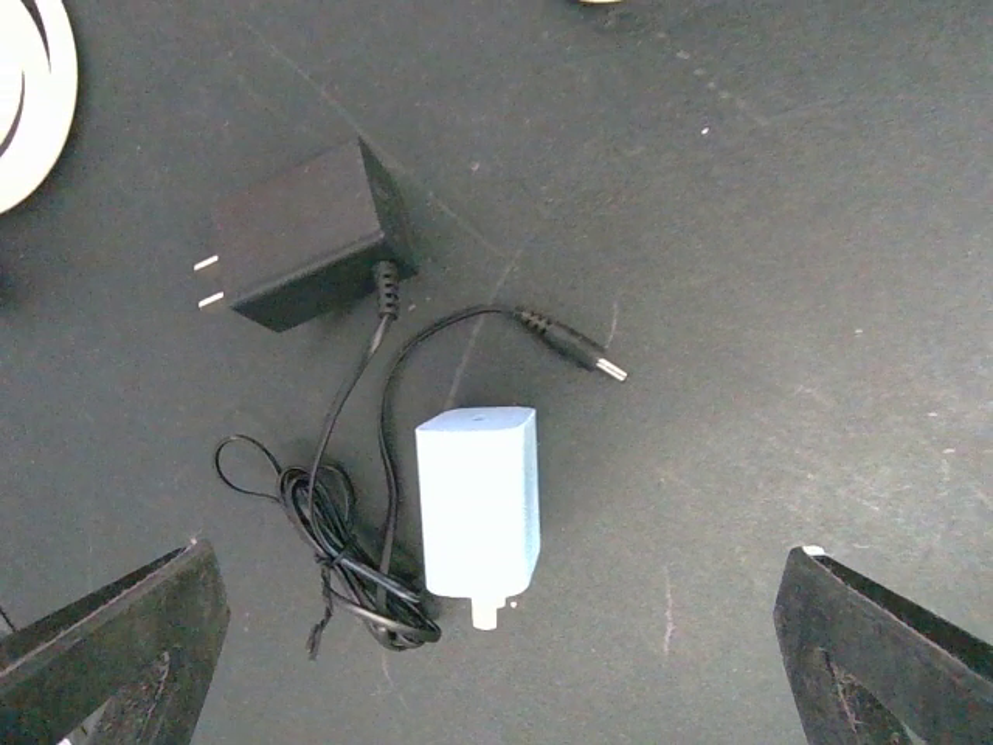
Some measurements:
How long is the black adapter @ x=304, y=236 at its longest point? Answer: approximately 5.6cm
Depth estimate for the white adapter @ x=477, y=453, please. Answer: approximately 14.6cm
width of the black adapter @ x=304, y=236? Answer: approximately 3.8cm
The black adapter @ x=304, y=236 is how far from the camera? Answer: approximately 16.0cm
